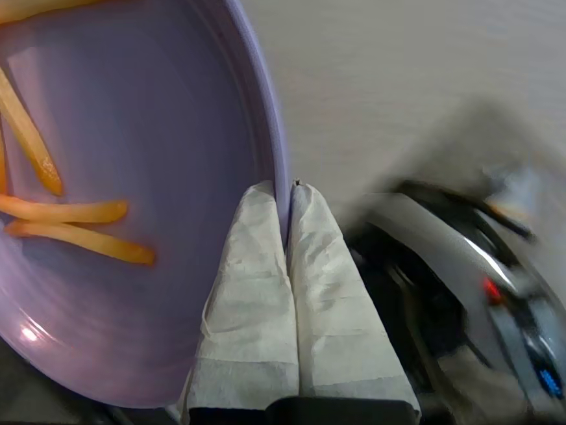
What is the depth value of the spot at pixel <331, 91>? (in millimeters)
250 millimeters
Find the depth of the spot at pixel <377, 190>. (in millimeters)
266 millimeters
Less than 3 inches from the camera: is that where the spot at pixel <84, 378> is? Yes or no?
no
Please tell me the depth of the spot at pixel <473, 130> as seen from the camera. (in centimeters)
24.0 centimeters
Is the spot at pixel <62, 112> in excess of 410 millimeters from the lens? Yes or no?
no
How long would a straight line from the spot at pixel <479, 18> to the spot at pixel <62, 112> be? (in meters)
0.203 meters
